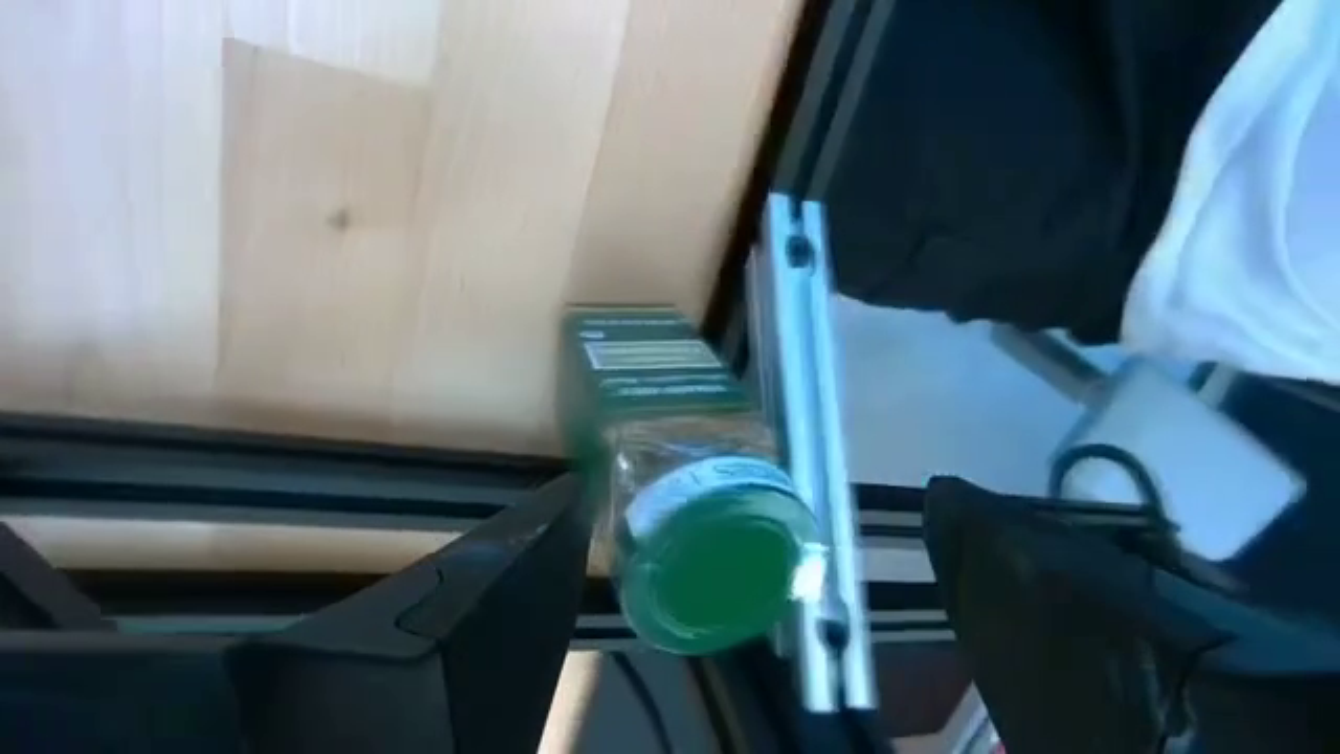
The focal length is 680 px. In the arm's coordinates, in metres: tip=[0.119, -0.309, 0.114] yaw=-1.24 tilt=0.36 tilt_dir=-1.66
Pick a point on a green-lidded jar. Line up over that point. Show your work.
Green-lidded jar: at (639, 440)
Spot straight below the gripper: (581, 270)
Offset right in the image ≈ -0.001 m
Offset up in the image ≈ -0.024 m
Image right, in the arm's axes = (cos(yaw), sin(yaw)) = (cos(-1.24), sin(-1.24)) = (0.325, -0.946)
Image up, in the arm's axes = (-sin(yaw), cos(yaw)) = (0.946, 0.325)
Move = offset right × image right + offset up × image up = -0.001 × (0.325, -0.946) + (-0.024) × (0.946, 0.325) = (-0.023, -0.007) m
Target = tip + move = (0.119, -0.309) + (-0.023, -0.007) = (0.096, -0.316) m
Length of the move = √((-0.023)² + (-0.007)²) = 0.024 m
Lined up before the move (within 0.02 m)? 0.024 ≥ 0.02, so no
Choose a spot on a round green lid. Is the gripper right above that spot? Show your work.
Round green lid: at (708, 572)
Spot straight below the gripper: (581, 270)
Offset right in the image ≈ 0.006 m
Offset up in the image ≈ -0.040 m
Image right, in the arm's axes = (cos(yaw), sin(yaw)) = (cos(-1.24), sin(-1.24)) = (0.325, -0.946)
Image up, in the arm's axes = (-sin(yaw), cos(yaw)) = (0.946, 0.325)
Move = offset right × image right + offset up × image up = 0.006 × (0.325, -0.946) + (-0.040) × (0.946, 0.325) = (-0.036, -0.019) m
Target = tip + move = (0.119, -0.309) + (-0.036, -0.019) = (0.083, -0.328) m
Length of the move = √((-0.036)² + (-0.019)²) = 0.041 m
Lined up (within 0.02 m)? 0.041 ≥ 0.02, so no
